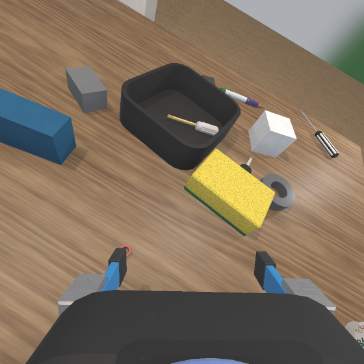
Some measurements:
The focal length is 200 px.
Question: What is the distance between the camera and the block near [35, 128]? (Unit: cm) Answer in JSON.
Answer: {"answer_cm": 21.9}

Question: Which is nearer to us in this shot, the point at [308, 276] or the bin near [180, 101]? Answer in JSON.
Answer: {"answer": "point at [308, 276]"}

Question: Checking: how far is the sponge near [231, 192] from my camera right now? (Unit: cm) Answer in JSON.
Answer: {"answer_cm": 27.8}

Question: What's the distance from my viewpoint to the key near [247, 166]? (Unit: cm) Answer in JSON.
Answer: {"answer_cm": 37.0}

